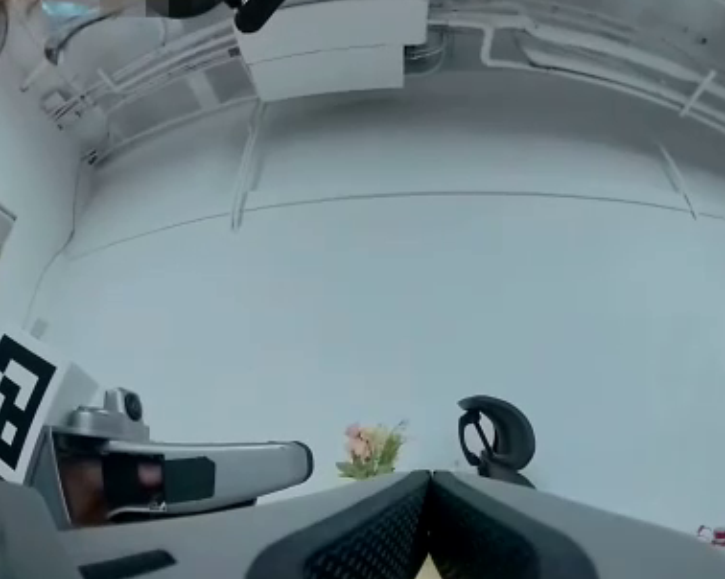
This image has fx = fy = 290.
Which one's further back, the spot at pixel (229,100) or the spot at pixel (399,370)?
the spot at pixel (229,100)
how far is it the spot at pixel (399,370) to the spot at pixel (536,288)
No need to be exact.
0.64m
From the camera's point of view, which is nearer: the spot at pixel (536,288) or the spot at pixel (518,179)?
the spot at pixel (536,288)
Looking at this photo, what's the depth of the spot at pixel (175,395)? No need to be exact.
1.17m
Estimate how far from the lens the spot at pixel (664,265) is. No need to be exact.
0.94m
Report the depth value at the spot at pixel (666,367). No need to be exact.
0.74m
